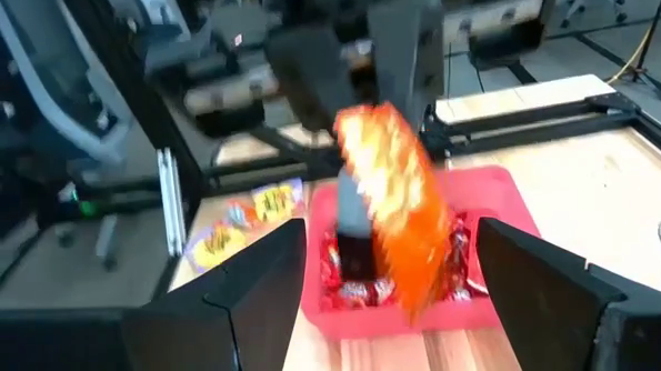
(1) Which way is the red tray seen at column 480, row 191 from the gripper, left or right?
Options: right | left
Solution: right
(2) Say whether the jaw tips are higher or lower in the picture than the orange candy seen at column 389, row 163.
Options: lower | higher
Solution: lower
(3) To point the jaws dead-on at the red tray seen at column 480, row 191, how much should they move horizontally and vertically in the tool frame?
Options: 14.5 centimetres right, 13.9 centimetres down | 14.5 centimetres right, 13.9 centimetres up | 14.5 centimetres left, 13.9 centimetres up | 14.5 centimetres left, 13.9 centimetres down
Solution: 14.5 centimetres right, 13.9 centimetres down
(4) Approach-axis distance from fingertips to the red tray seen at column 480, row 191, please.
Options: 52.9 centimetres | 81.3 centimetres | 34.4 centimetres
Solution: 34.4 centimetres
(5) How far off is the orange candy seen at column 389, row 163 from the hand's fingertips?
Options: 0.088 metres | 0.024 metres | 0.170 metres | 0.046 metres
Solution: 0.024 metres
